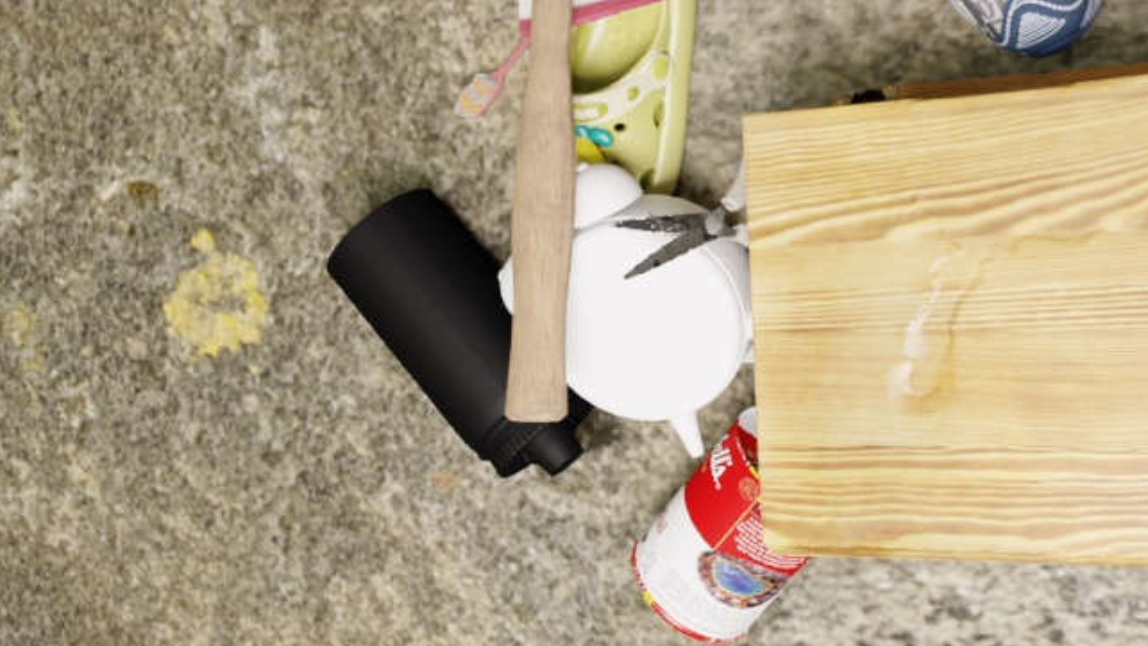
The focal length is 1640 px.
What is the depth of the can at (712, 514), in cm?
97.4
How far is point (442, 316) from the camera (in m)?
1.006
